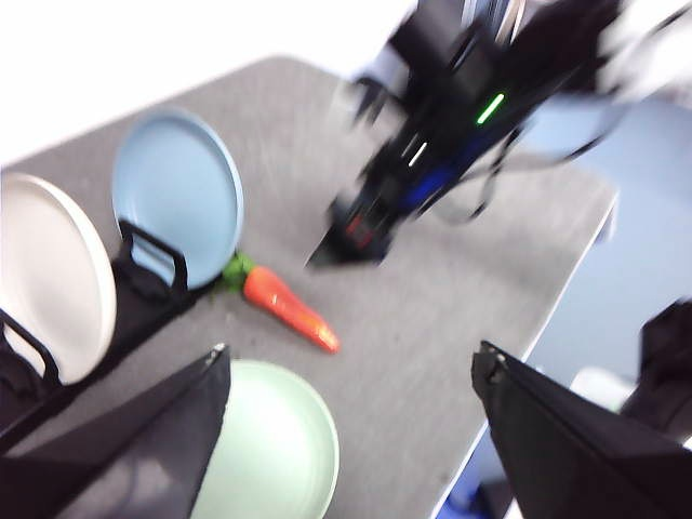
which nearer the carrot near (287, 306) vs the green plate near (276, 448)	green plate
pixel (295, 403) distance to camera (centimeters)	50.5
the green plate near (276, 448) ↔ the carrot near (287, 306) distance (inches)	6.3
